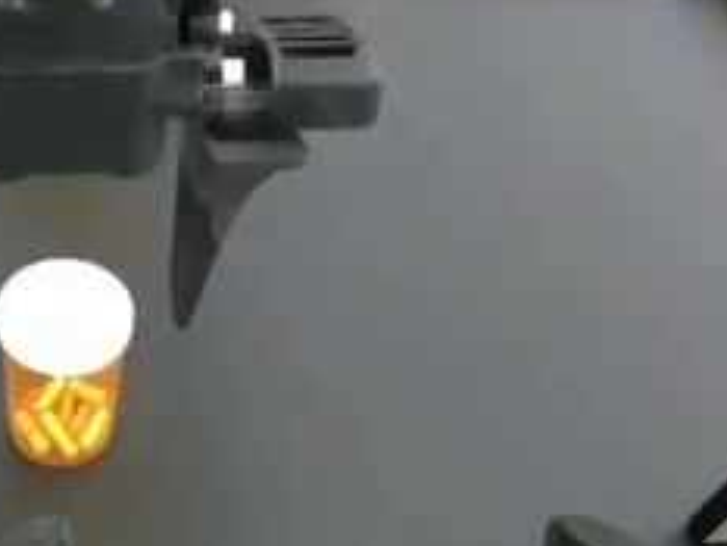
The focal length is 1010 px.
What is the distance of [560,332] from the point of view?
46.8 cm

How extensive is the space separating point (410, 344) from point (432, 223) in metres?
0.08

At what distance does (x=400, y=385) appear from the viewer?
0.42 meters

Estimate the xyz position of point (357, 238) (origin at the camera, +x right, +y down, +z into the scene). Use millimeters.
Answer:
(-5, -15, 479)

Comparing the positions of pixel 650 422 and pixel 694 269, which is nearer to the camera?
pixel 650 422

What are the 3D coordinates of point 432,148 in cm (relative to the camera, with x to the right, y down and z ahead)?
(3.2, -6.2, 53.9)

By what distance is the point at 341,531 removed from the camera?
1.205ft

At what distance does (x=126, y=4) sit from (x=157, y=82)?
18 mm

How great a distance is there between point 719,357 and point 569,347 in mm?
71

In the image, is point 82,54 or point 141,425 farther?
point 141,425

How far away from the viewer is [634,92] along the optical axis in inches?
24.37

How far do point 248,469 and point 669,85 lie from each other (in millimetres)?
378

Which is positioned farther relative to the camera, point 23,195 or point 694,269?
point 694,269

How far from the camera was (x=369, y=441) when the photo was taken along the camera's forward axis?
39.9 centimetres

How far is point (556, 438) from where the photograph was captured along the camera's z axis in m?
0.42

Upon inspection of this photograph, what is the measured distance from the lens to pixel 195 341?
41.3 cm

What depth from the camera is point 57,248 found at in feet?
1.41

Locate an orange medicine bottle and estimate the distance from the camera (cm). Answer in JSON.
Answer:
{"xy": [63, 363], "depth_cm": 30.8}
